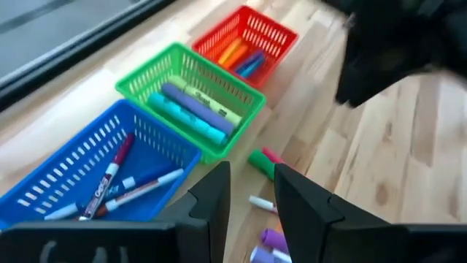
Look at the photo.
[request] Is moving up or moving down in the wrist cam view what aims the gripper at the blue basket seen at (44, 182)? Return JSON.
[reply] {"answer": "down"}
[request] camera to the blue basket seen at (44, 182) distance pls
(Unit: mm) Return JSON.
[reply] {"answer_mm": 220}
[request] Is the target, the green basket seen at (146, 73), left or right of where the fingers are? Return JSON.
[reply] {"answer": "left"}
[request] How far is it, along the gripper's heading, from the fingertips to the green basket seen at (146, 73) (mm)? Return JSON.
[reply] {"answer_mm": 213}
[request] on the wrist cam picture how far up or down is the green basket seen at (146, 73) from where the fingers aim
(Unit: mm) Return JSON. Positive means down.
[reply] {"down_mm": -25}
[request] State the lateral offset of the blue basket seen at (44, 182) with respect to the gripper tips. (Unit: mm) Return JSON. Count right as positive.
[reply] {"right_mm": -190}
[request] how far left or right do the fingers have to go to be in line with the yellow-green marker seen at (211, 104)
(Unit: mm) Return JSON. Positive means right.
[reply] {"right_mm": -43}
